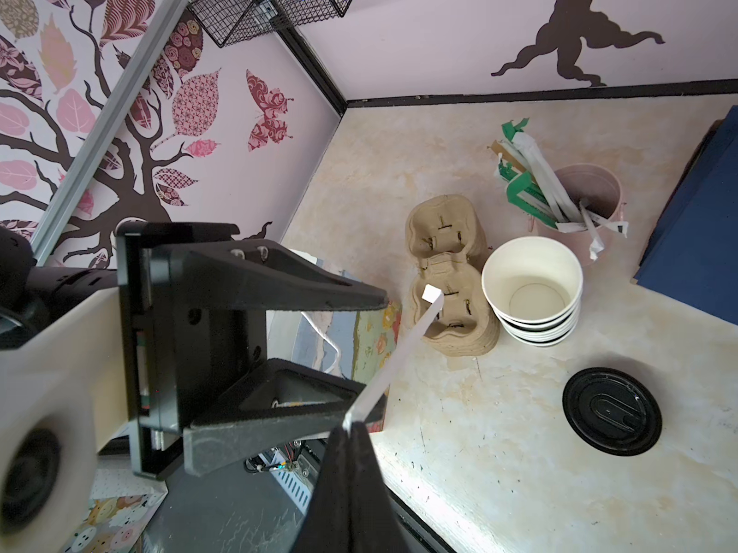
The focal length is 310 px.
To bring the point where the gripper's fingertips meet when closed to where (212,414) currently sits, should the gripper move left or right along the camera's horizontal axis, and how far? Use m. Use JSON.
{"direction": "left", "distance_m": 0.058}

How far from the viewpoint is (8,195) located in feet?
1.580

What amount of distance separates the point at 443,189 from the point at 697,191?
14.12 inches

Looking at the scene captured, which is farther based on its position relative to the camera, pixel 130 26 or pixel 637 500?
pixel 130 26

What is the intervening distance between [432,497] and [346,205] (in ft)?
1.896

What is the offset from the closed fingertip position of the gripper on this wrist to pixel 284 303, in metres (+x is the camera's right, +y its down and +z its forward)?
(-0.027, -0.038, 0.020)

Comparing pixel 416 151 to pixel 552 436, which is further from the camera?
pixel 416 151

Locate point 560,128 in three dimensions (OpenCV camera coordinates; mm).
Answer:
(339, -247, 567)

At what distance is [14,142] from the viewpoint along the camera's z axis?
0.468 m

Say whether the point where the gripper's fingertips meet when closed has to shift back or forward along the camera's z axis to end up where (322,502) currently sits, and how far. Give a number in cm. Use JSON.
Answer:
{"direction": "back", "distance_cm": 3.1}

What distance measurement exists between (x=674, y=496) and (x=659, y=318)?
186mm

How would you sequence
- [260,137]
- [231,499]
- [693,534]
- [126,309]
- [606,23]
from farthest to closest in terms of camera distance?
1. [260,137]
2. [231,499]
3. [606,23]
4. [693,534]
5. [126,309]

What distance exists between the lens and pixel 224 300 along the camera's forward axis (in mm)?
114

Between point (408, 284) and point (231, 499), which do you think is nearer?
point (408, 284)

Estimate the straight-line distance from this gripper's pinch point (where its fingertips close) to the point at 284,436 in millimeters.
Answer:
39

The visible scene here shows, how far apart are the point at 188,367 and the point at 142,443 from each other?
0.035 metres

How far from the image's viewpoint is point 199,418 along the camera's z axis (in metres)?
0.123

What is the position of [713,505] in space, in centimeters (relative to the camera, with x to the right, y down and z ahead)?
(35.9, 22.4, 35.8)

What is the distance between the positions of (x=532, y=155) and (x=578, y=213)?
0.110 m

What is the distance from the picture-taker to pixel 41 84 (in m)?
0.472

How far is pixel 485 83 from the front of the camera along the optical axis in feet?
2.224

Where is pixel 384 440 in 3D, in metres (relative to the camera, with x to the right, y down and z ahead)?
(0.024, 0.262, 0.544)

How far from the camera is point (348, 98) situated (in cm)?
91.2

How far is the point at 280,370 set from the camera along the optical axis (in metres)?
0.158

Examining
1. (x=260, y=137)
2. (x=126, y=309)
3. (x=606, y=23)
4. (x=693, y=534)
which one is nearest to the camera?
(x=126, y=309)

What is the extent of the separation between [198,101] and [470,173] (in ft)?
1.996

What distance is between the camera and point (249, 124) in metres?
0.759
